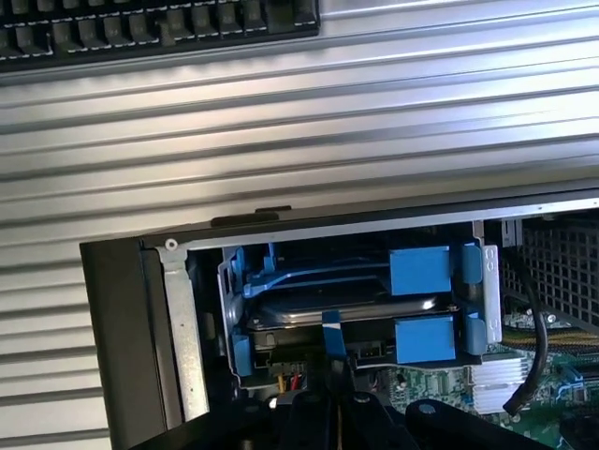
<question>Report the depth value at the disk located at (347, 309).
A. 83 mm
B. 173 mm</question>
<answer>B. 173 mm</answer>
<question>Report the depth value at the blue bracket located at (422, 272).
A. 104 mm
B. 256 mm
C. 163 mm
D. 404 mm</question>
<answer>C. 163 mm</answer>
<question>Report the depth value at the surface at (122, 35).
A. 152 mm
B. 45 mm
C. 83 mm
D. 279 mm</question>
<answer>D. 279 mm</answer>
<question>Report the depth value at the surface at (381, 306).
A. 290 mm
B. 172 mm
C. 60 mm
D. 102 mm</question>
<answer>B. 172 mm</answer>
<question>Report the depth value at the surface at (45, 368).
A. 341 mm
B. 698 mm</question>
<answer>A. 341 mm</answer>
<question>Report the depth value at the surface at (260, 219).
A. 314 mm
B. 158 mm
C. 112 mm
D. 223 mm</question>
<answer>B. 158 mm</answer>
